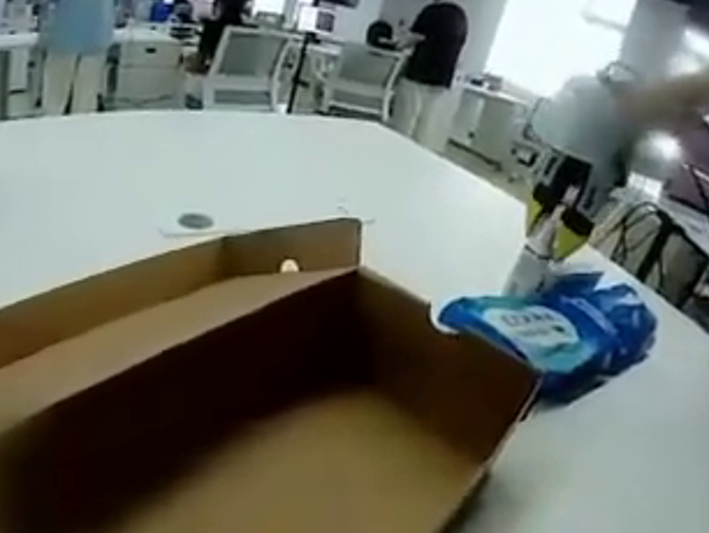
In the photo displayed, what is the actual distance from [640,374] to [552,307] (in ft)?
0.474

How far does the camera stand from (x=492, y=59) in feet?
15.619

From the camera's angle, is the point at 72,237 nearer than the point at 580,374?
No

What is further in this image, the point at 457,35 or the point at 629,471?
the point at 457,35

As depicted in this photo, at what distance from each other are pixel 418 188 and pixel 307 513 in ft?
2.224

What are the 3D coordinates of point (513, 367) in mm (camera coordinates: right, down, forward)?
(100, 62, 292)

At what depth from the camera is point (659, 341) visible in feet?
1.921

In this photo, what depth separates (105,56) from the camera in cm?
227.1

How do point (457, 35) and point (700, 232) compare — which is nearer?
point (700, 232)

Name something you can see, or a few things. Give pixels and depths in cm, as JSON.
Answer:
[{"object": "box", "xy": [221, 415], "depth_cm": 29.7}]

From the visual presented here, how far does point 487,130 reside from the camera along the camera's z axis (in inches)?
168.22

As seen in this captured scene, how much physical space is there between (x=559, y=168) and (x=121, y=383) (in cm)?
43.4

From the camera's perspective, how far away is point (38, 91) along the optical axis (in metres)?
2.329

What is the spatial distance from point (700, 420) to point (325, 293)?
457 mm

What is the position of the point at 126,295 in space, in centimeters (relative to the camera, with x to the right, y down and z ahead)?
(-18.7, 2.0, 36.9)

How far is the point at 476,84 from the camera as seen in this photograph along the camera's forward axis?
4.212 meters

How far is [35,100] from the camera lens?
8.046 ft

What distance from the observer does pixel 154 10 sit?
438.6 cm
